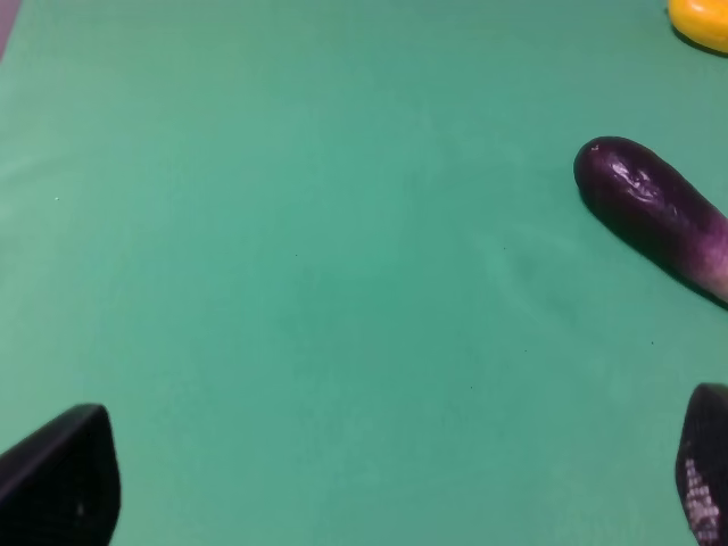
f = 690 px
estimated depth of the green cloth at pixel (286, 228)	0.427 m
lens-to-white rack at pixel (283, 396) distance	Not in the image
proximity winner the point at (234, 16) vs the point at (280, 187)	The point at (280, 187)
line length the point at (115, 247) to the point at (427, 405)	0.211 m
